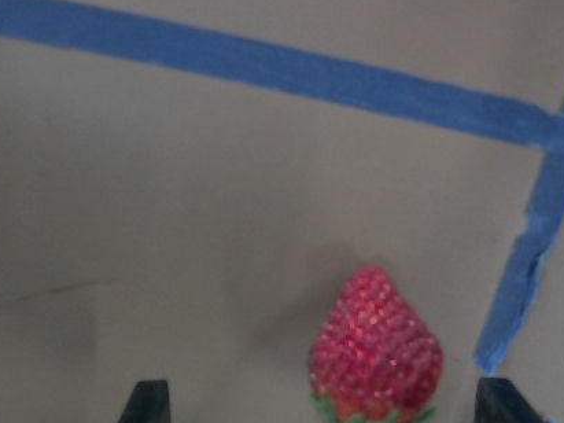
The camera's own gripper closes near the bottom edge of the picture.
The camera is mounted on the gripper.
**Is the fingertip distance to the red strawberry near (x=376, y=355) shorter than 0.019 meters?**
no

